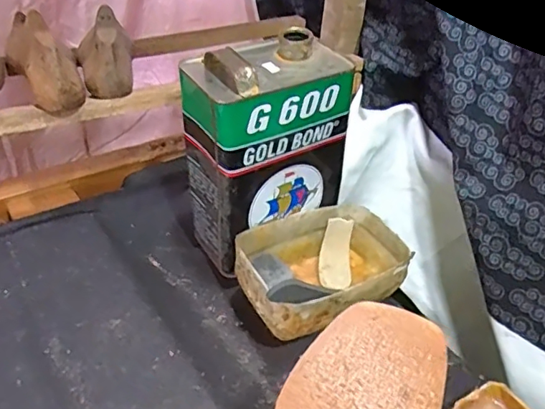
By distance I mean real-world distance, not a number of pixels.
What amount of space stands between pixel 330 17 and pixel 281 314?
50.1 cm

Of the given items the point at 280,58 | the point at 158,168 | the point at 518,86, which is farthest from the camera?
the point at 158,168

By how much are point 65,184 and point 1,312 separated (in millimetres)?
237

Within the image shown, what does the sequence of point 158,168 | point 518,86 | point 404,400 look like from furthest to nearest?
point 158,168
point 518,86
point 404,400

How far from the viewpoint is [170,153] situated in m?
0.843

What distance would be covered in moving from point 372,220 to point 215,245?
19.3 centimetres

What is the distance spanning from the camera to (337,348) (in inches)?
12.61

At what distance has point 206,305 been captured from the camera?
25.64 inches

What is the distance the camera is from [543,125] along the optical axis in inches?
23.50

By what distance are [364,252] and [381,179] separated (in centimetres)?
21.7

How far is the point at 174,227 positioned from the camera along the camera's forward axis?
75.3 centimetres

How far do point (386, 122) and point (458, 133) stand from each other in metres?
0.149

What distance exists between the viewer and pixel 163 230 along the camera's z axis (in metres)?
0.744

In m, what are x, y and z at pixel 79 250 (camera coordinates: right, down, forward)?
(-0.243, 0.057, 0.675)

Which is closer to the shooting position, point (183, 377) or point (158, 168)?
point (183, 377)

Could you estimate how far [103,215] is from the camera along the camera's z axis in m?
0.737

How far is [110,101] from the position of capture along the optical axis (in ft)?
2.038

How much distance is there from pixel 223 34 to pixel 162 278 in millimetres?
426

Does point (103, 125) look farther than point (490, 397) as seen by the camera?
Yes

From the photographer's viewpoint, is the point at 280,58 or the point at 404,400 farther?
the point at 280,58

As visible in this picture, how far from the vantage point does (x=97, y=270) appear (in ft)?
2.141

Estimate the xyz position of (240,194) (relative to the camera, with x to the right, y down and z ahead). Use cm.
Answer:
(-3.4, -1.0, 57.2)

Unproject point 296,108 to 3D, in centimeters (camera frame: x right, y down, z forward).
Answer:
(2.4, -9.7, 54.5)
